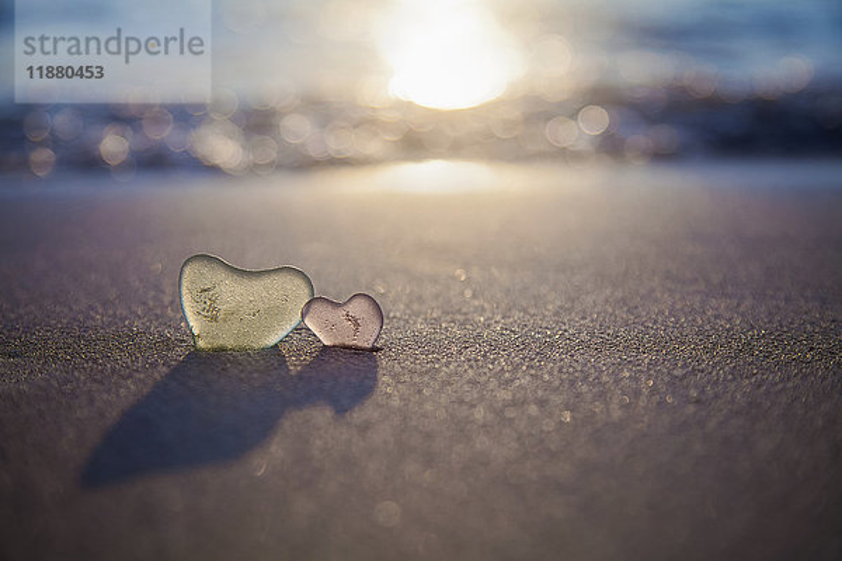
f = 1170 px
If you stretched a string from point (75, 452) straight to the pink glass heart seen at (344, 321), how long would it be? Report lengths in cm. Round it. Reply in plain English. The direct distance between point (75, 452) and the pink glass heart seen at (344, 321) works out to 6 cm.
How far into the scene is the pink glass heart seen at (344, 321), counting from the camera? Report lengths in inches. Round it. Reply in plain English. The pink glass heart seen at (344, 321) has a depth from the camera of 9 in.
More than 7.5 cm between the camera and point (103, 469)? yep
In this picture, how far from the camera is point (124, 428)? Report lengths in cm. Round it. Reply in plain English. The range from the camera to point (124, 428) is 19 cm.
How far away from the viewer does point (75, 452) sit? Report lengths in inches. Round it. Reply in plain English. The range from the camera to point (75, 452) is 7 in.
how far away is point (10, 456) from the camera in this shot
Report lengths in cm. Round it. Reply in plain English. Seen from the camera, point (10, 456) lies at a depth of 18 cm.
